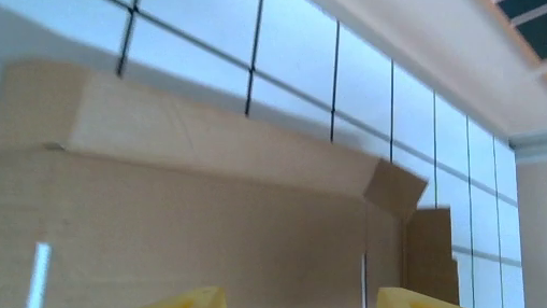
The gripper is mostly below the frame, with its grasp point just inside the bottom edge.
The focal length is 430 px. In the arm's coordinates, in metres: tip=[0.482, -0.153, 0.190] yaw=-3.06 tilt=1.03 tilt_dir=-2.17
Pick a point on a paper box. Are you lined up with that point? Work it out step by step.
Paper box: at (221, 236)
Spot straight below the gripper: (42, 283)
Gap right in the image: about 0.108 m
Gap up in the image: about 0.029 m
Image right, in the arm's axes = (cos(yaw), sin(yaw)) = (cos(-3.06), sin(-3.06)) = (-0.997, -0.082)
Image up, in the arm's axes = (-sin(yaw), cos(yaw)) = (0.082, -0.997)
Move = gap right * image right + gap up * image up = 0.108 * (-0.997, -0.082) + 0.029 * (0.082, -0.997) = (-0.105, -0.038) m
Goal = tip + move = (0.482, -0.153) + (-0.105, -0.038) = (0.377, -0.191) m
Length of the move = sqrt((-0.105)^2 + (-0.038)^2) = 0.112 m
Lined up (within 0.02 m)? 0.112 >= 0.02, so no
